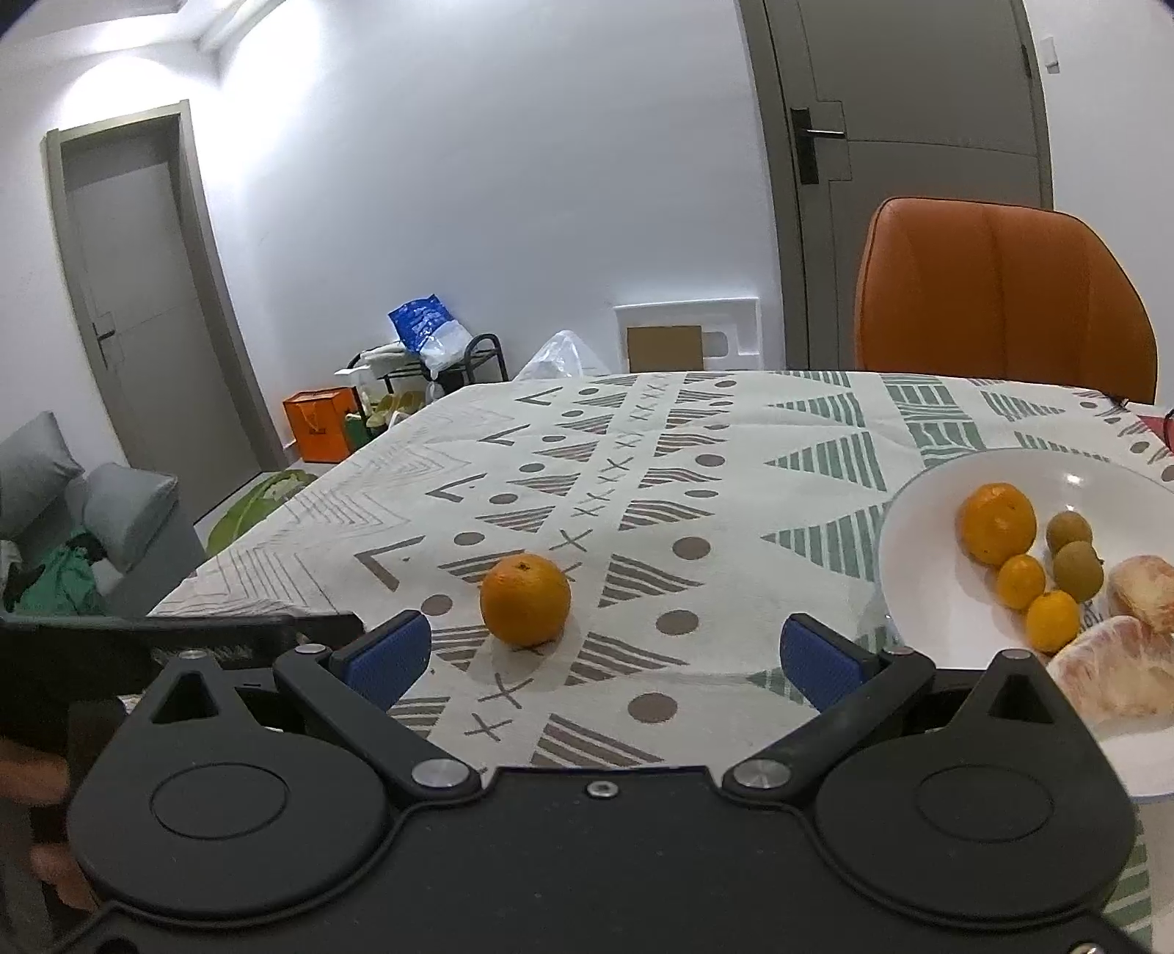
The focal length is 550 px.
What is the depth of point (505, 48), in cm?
134.5
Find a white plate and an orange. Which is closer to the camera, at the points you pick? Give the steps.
White plate: at (943, 607), depth ≈ 19.3 cm
Orange: at (523, 591), depth ≈ 22.5 cm
Compare the depths: 19.3 < 22.5
Closer to the camera: white plate
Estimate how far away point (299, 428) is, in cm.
236.4
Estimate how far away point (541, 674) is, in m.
0.22
